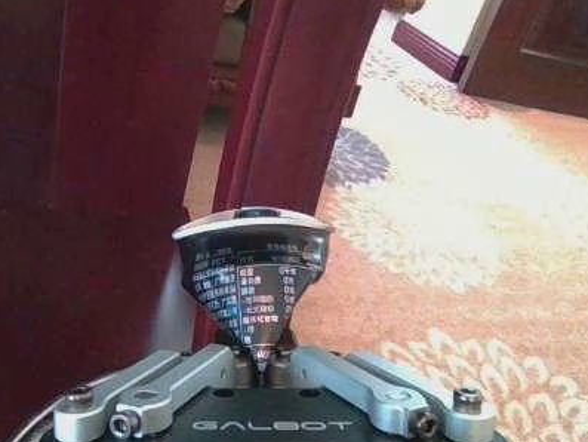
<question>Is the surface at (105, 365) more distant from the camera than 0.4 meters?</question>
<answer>Yes</answer>
